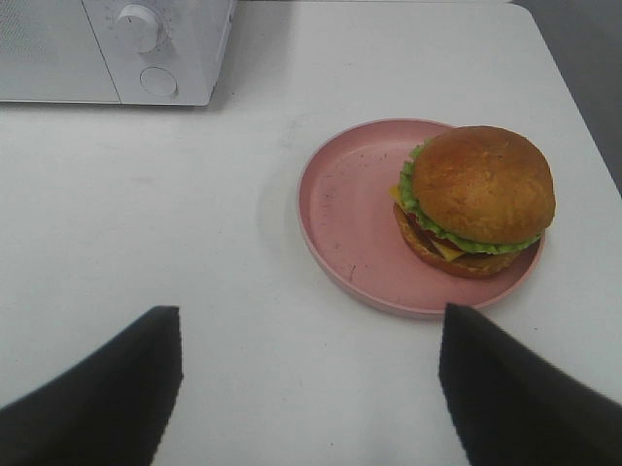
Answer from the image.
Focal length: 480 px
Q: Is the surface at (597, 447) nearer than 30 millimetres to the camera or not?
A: No.
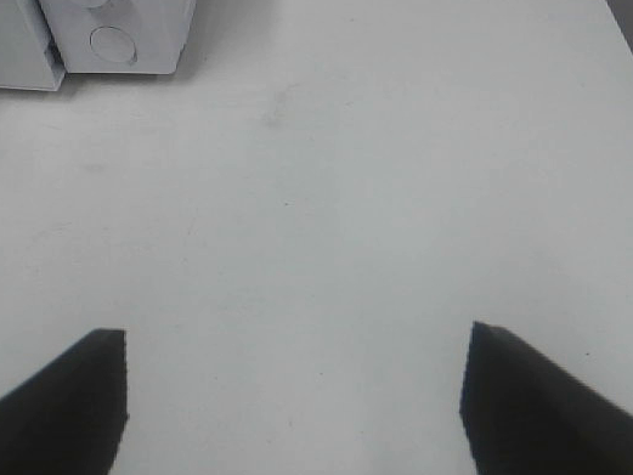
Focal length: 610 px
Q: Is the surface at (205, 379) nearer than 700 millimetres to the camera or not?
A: Yes.
